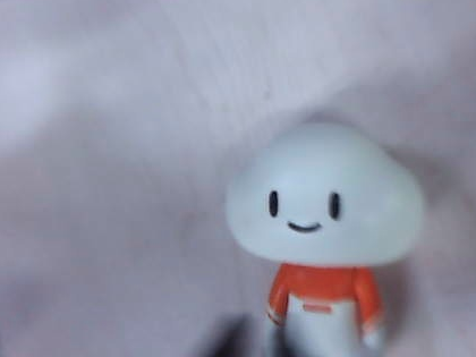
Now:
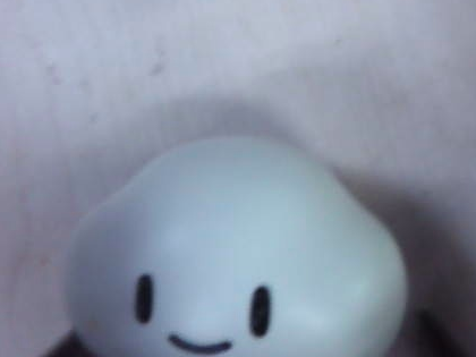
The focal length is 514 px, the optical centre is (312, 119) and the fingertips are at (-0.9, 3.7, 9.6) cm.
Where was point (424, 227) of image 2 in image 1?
[442, 179]
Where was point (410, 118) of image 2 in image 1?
[427, 111]
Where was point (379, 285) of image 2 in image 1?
[405, 199]
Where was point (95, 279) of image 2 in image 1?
[248, 197]
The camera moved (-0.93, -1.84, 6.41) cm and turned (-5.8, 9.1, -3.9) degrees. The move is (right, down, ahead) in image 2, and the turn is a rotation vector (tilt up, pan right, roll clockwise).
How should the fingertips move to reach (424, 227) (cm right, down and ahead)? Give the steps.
In image 1: (442, 179)
Lens distortion: small
Without the rotation = (442, 179) rotated by (5.8, -9.1, 3.9) degrees = (355, 131)
Disparity in y = 131 − 227 = -96 px
Pixels from centre = 131 − 119 = 12 px
Depth = (focal length × move down − pixels from centre × move ahead) ÷ disparity = (514 × (-1.84) − 12 × 6.41) ÷ (-96) = (-945.76 − 76.92) ÷ (-96) = -1022.68 ÷ (-96) = 10.7 cm
Right of the camera = (x − centre x) × depth ÷ focal length = (424 − 312) × 10.7 ÷ 514 = 2.3 cm
Down from the camera = (y − centre y) × depth ÷ focal length = (227 − 119) × 10.7 ÷ 514 = 2.2 cm
From the fingertips = (right, down, depth) − fingertips = (2.3, 2.2, 10.7) − (-0.9, 3.7, 9.6) = (3.2, -1.5, 1.1) cm
Between the fingers? no
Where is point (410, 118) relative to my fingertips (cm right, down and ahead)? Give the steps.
In image 1: (427, 111)
Lens distortion: small
Without the rotation = (427, 111) rotated by (5.8, -9.1, 3.9) degrees = (346, 64)
Disparity in x = 346 − 410 = -64 px
Pixels from centre = 346 − 312 = 34 px
Depth = (focal length × move right − pixels from centre × move ahead) ÷ disparity = (514 × (-0.93) − 34 × 6.41) ÷ (-64) = (-478.02 − 217.94) ÷ (-64) = -695.96 ÷ (-64) = 10.9 cm
Right of the camera = (x − centre x) × depth ÷ focal length = (410 − 312) × 10.9 ÷ 514 = 2.1 cm
Down from the camera = (y − centre y) × depth ÷ focal length = (118 − 119) × 10.9 ÷ 514 = 0.0 cm
From the fingertips = (right, down, depth) − fingertips = (2.1, 0.0, 10.9) − (-0.9, 3.7, 9.6) = (3.0, -3.7, 1.3) cm
Between the fingers? no
